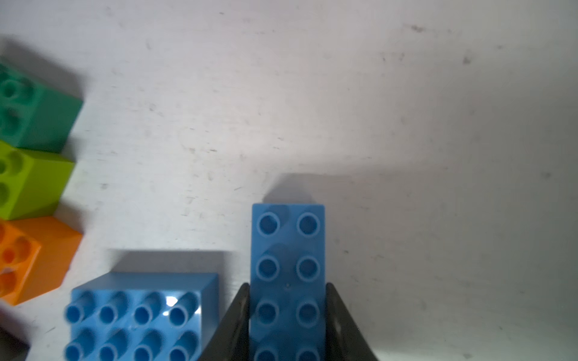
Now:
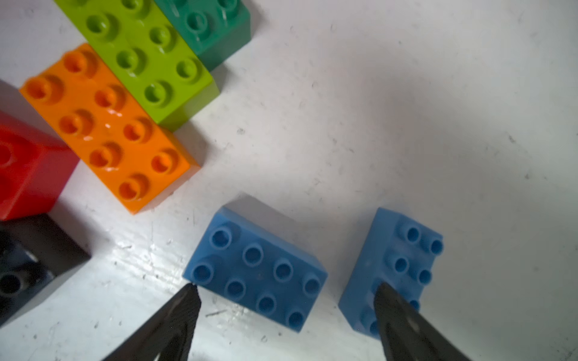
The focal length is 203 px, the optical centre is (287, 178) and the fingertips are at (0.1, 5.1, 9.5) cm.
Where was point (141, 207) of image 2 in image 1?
[20, 298]
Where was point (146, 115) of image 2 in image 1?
out of view
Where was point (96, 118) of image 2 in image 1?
out of view
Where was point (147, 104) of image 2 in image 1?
out of view
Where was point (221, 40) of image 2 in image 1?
[31, 122]
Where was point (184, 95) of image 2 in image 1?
[17, 185]
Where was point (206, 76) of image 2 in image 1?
[28, 161]
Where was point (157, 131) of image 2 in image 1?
[7, 226]
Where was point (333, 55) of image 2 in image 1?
[159, 70]
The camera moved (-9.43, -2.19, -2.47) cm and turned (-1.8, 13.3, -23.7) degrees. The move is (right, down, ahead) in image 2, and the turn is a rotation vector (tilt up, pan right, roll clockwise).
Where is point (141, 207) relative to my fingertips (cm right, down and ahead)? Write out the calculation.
In image 1: (20, 298)
Lens distortion: small
Without the rotation = (20, 298) rotated by (1.8, -13.3, 23.7) degrees = (-212, 161)
Disparity in x = -212 - 141 = -353 px
Pixels from centre = -212 - 287 = -499 px
Depth = (focal length * move right - pixels from centre * move ahead) / disparity = (203 * (-9.43) - (-499) * (-2.47)) / (-353) = (-1914.29 - 1232.53) / (-353) = -3146.82 / (-353) = 8.9 cm
Right of the camera = (x - centre x) * depth / focal length = (141 - 287) * 8.9 / 203 = -6.4 cm
Down from the camera = (y - centre y) * depth / focal length = (207 - 178) * 8.9 / 203 = 1.3 cm
From the fingertips = (right, down, depth) - fingertips = (-6.4, 1.3, 8.9) - (0.1, 5.1, 9.5) = (-6.5, -3.8, -0.6) cm
Between the fingers? no
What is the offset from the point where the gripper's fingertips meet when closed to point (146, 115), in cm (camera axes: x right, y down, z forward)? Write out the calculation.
In image 1: out of view, so can't triangulate
Estimated depth: about 8.8 cm
Right of the camera = (x - centre x) * depth / focal length = (146 - 287) * 8.8 / 203 = -6.1 cm
Down from the camera = (y - centre y) * depth / focal length = (115 - 178) * 8.8 / 203 = -2.7 cm
From the fingertips = (right, down, depth) - fingertips = (-6.1, -2.7, 8.8) - (0.1, 5.1, 9.5) = (-6.2, -7.8, -0.7) cm
Between the fingers? no
